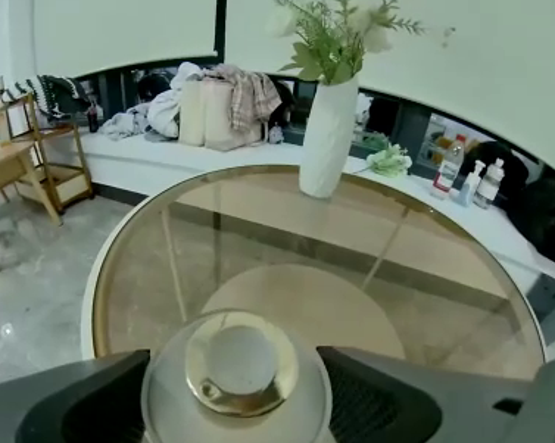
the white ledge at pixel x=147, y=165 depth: 97.7 centimetres
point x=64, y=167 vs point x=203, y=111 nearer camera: point x=203, y=111
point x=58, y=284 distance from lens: 60.6 centimetres
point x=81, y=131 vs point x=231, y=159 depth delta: 24.4 centimetres
